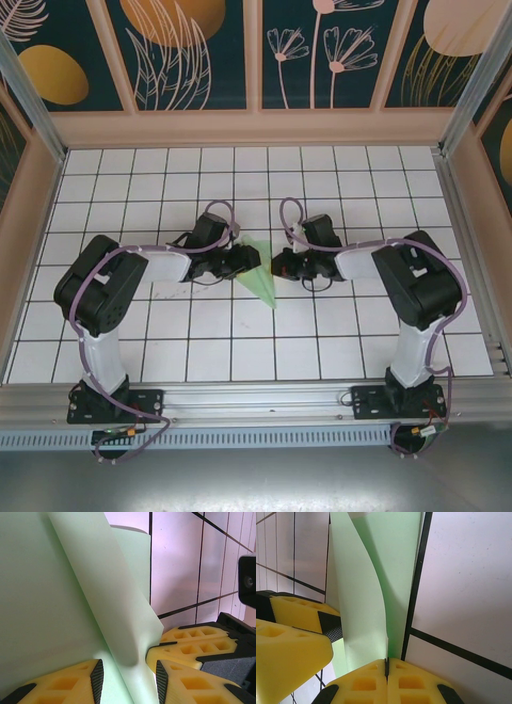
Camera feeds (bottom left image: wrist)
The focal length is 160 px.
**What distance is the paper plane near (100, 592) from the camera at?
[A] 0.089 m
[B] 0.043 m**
[A] 0.089 m

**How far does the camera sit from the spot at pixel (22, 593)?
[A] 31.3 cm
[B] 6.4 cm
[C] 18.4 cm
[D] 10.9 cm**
[B] 6.4 cm

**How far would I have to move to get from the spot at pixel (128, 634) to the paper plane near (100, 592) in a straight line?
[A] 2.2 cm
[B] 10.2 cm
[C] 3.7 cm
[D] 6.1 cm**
[C] 3.7 cm

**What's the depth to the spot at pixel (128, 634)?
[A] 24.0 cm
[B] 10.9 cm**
[B] 10.9 cm

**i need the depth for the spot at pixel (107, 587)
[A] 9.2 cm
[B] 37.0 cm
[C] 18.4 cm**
[A] 9.2 cm

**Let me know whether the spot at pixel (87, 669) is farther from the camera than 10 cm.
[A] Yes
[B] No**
[B] No

